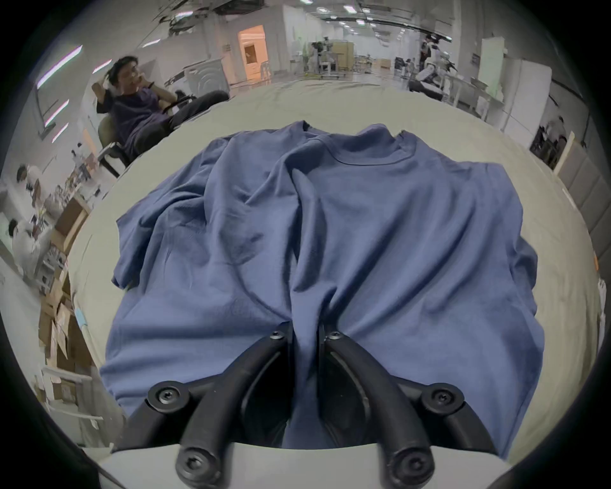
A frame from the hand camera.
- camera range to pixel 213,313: 0.108 meters
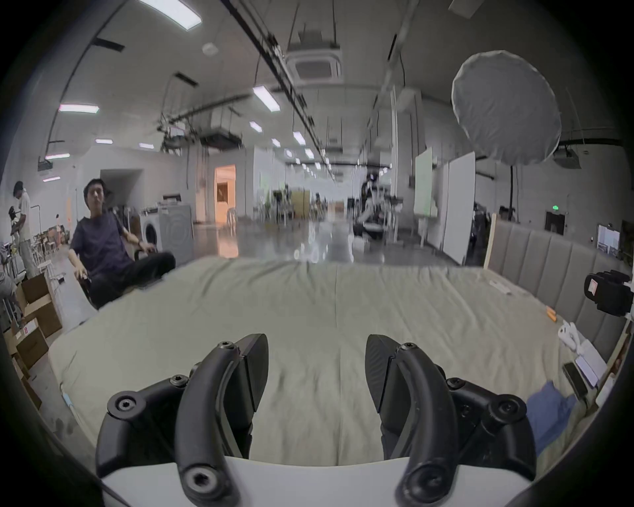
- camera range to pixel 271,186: 7.522 meters
